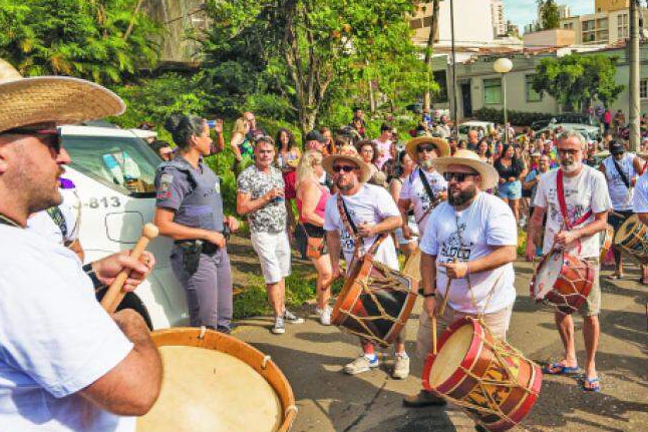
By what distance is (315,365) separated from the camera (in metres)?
5.51

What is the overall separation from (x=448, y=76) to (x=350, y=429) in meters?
39.1

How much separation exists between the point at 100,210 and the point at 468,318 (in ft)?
9.76

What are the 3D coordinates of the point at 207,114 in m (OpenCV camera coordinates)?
(-2.44, -2.18, 13.34)

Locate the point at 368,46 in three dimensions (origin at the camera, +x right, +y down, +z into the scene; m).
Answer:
(0.86, -3.09, 10.85)

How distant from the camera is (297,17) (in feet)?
34.3

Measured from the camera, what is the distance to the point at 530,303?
22.5 feet

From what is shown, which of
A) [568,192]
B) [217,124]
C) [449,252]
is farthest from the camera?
[217,124]

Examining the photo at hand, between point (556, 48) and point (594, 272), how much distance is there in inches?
1731

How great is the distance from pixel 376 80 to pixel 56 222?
1075cm

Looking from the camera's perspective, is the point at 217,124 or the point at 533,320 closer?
the point at 533,320

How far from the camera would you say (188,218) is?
4916 millimetres

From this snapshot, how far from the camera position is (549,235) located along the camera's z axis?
208 inches

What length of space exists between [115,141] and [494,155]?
829cm

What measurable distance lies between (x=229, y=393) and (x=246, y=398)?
7cm

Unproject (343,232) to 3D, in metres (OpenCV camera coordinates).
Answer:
(0.20, 0.15, 5.49)

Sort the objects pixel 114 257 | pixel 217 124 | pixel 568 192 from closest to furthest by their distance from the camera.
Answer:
pixel 114 257
pixel 568 192
pixel 217 124

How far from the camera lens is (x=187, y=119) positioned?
16.3 ft

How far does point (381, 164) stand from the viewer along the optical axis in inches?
389

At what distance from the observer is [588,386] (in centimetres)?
453

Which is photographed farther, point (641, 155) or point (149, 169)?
point (641, 155)

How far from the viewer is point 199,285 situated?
4.98 m

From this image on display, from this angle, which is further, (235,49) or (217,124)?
(235,49)
